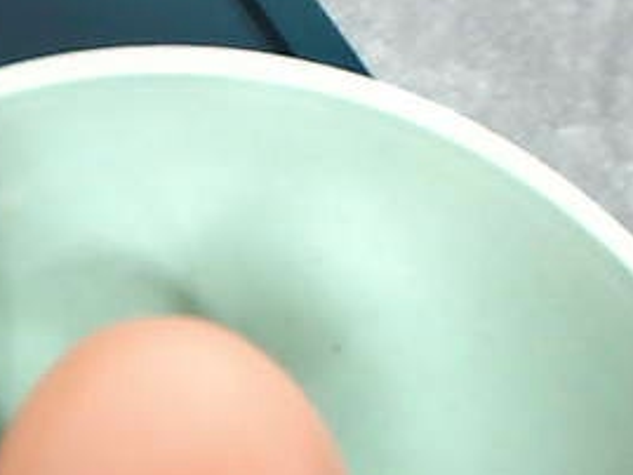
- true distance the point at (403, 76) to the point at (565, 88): 1.3 in
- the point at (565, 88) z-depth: 8.4 in
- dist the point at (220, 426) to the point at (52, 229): 2.0 in
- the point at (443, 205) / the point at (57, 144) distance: 1.9 in
